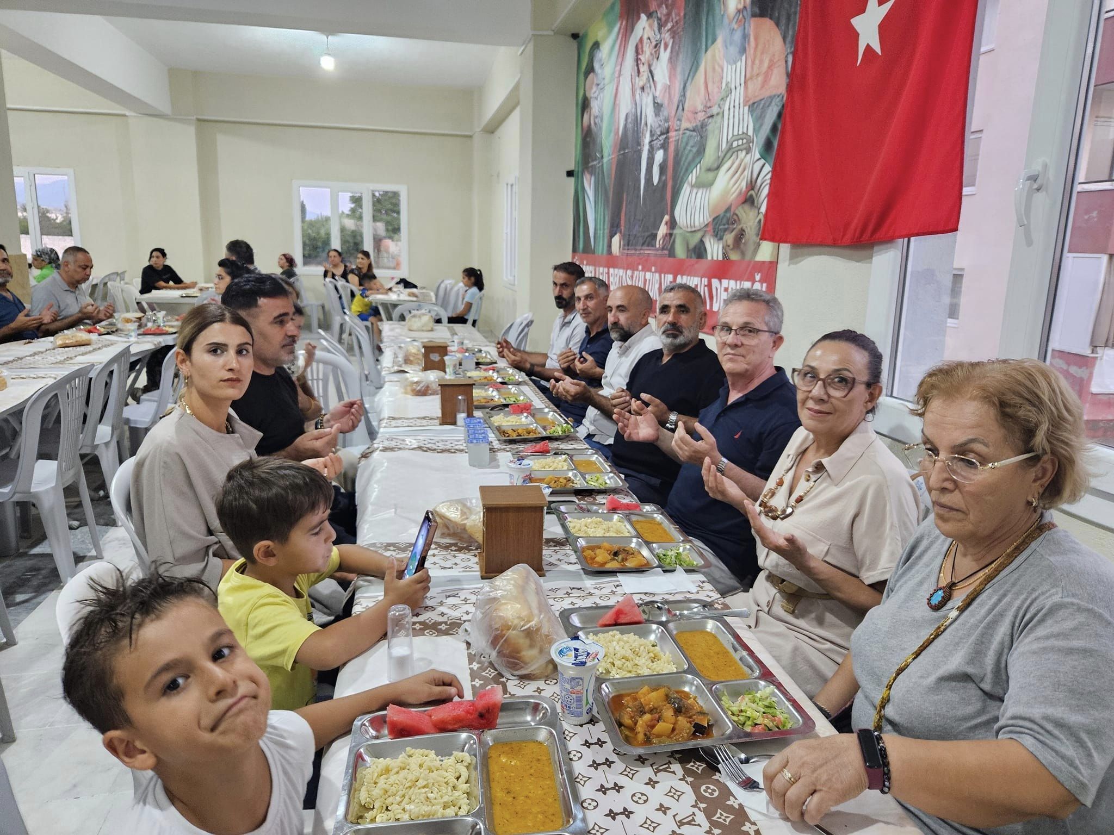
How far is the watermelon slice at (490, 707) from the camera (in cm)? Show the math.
Edges: (490, 686), (490, 729)
True size ≈ 6.9 cm
Size in the image = 729 - 686 = 43 px
Focal length ≈ 690 px
Depth = focal length · true size / size in the image = 690 · 6.9 / 43 = 110.7 cm
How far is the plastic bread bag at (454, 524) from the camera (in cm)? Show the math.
Edges: (431, 510), (482, 510)
True size ≈ 13.6 cm
Size in the image = 482 - 431 = 51 px
Depth = focal length · true size / size in the image = 690 · 13.6 / 51 = 184.0 cm
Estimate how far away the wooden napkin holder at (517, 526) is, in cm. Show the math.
Edges: (489, 485), (489, 579)
True size ≈ 22.1 cm
Size in the image = 579 - 485 = 94 px
Depth = focal length · true size / size in the image = 690 · 22.1 / 94 = 162.2 cm
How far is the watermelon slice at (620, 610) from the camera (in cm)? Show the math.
Edges: (597, 622), (643, 618)
True size ≈ 9.4 cm
Size in the image = √((643 - 597)² + (622 - 618)²) = 46 px
Depth = focal length · true size / size in the image = 690 · 9.4 / 46 = 141.0 cm
